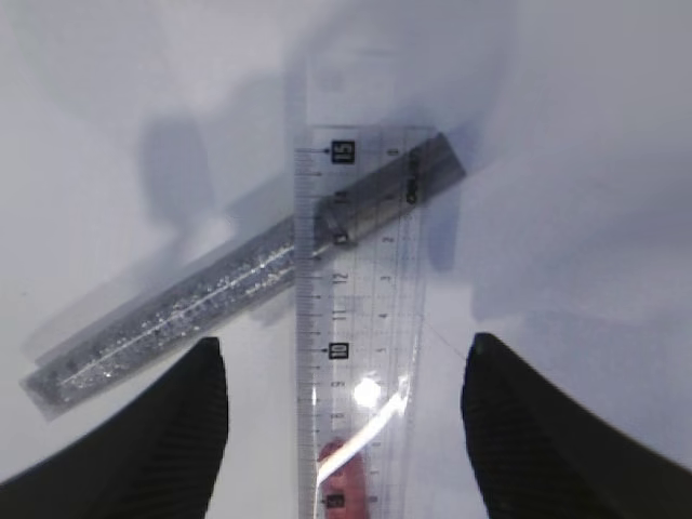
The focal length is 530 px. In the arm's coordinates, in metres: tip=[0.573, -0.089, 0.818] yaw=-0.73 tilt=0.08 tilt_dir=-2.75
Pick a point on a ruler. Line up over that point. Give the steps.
Ruler: pixel (357, 358)
Going straight down, the gripper lands at: (344, 294)
Offset right in the image ≈ 0.004 m
Offset up in the image ≈ -0.021 m
Image right, in the arm's axes = (cos(yaw), sin(yaw)) = (cos(-0.73), sin(-0.73)) = (0.745, -0.667)
Image up, in the arm's axes = (-sin(yaw), cos(yaw)) = (0.667, 0.745)
Move = offset right × image right + offset up × image up = 0.004 × (0.745, -0.667) + (-0.021) × (0.667, 0.745) = (-0.011, -0.018) m
Goal = tip + move = (0.573, -0.089) + (-0.011, -0.018) = (0.562, -0.107) m
Distance to move = √((-0.011)² + (-0.018)²) = 0.021 m
Lined up before the move (within 0.02 m)? 0.021 ≥ 0.02, so no
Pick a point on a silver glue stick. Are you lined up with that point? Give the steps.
Silver glue stick: pixel (196, 308)
Going straight down, the gripper lands at: (344, 294)
Offset right in the image ≈ -0.039 m
Offset up in the image ≈ -0.001 m
Image right, in the arm's axes = (cos(yaw), sin(yaw)) = (cos(-0.73), sin(-0.73)) = (0.745, -0.667)
Image up, in the arm's axes = (-sin(yaw), cos(yaw)) = (0.667, 0.745)
Move = offset right × image right + offset up × image up = -0.039 × (0.745, -0.667) + (-0.001) × (0.667, 0.745) = (-0.030, 0.025) m
Goal = tip + move = (0.573, -0.089) + (-0.030, 0.025) = (0.543, -0.064) m
Distance to move = √((-0.030)² + 0.025²) = 0.039 m
Lined up (within 0.02 m)? 0.039 ≥ 0.02, so no
